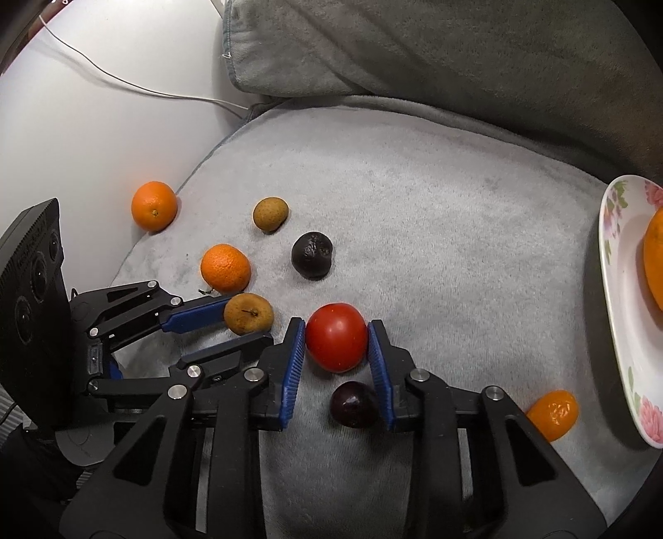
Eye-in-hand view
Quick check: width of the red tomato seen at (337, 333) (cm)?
2.9 centimetres
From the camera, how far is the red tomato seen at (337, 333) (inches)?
4.3 inches
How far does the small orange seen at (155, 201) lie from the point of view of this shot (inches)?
9.6 inches
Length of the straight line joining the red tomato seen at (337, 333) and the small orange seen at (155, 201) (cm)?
27.2 centimetres
